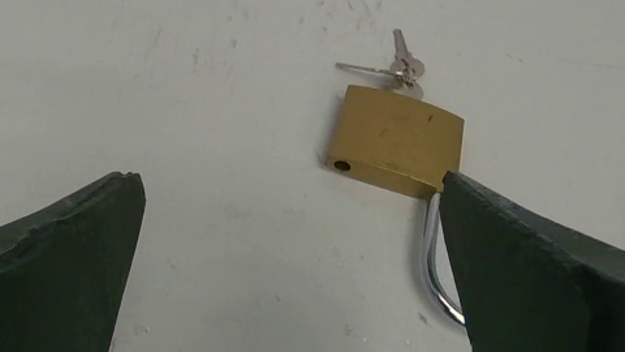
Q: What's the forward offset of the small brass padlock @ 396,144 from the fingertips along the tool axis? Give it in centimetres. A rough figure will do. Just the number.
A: 8
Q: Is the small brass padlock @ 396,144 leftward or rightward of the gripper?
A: right
